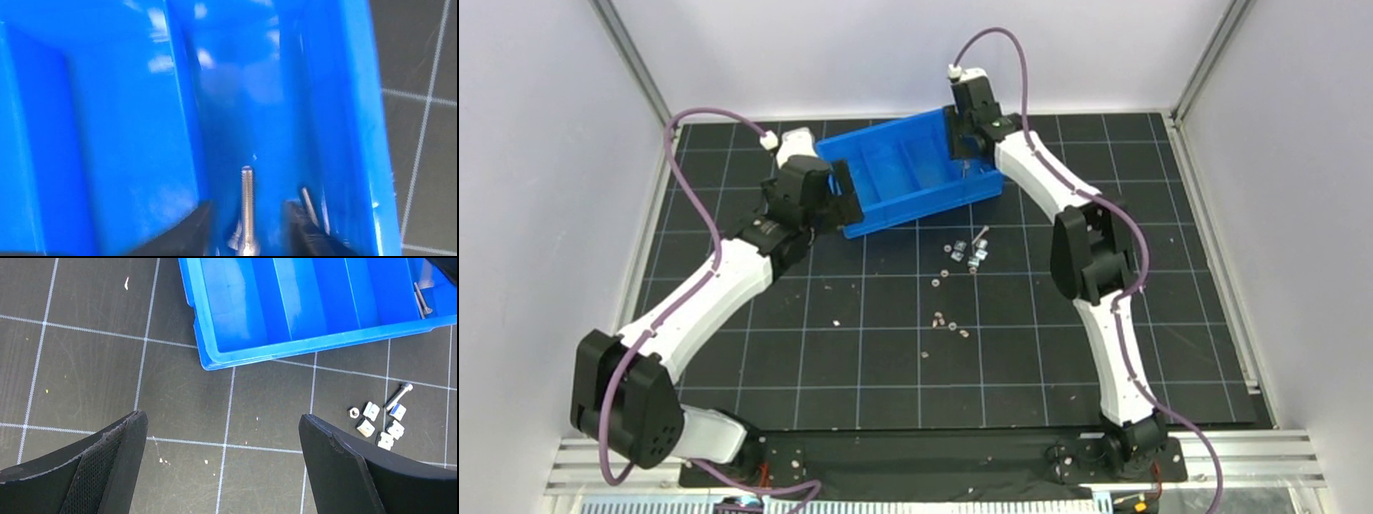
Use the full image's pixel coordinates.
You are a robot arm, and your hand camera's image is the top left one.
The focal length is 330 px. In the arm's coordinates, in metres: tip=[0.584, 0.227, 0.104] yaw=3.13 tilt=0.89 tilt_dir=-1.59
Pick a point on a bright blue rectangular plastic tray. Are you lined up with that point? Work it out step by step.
Bright blue rectangular plastic tray: pixel (357, 93)
Spot straight below the gripper: (246, 197)
Gap right in the picture: about 0.049 m
Gap up in the picture: about 0.053 m
Picture right, in the arm's axes = (cos(yaw), sin(yaw)) = (cos(3.13), sin(3.13)) = (-1.000, 0.012)
Picture up, in the arm's axes = (-sin(yaw), cos(yaw)) = (-0.012, -1.000)
Move = gap right * picture right + gap up * picture up = 0.049 * (-1.000, 0.012) + 0.053 * (-0.012, -1.000) = (-0.050, -0.052) m
Goal = tip + move = (0.584, 0.227) + (-0.050, -0.052) = (0.534, 0.175) m
Length of the move = sqrt((-0.050)^2 + (-0.052)^2) = 0.072 m
Lined up (within 0.02 m)? 0.072 >= 0.02, so no
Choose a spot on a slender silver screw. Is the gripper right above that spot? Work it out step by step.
Slender silver screw: pixel (248, 207)
Spot straight below the gripper: (246, 197)
Gap right in the picture: about 0.001 m
Gap up in the picture: about -0.006 m
Picture right, in the arm's axes = (cos(yaw), sin(yaw)) = (cos(3.13), sin(3.13)) = (-1.000, 0.012)
Picture up, in the arm's axes = (-sin(yaw), cos(yaw)) = (-0.012, -1.000)
Move = gap right * picture right + gap up * picture up = 0.001 * (-1.000, 0.012) + (-0.006) * (-0.012, -1.000) = (-0.001, 0.006) m
Goal = tip + move = (0.584, 0.227) + (-0.001, 0.006) = (0.583, 0.233) m
Length of the move = sqrt((-0.001)^2 + 0.006^2) = 0.006 m
Lined up (within 0.02 m)? 0.006 < 0.02, so yes
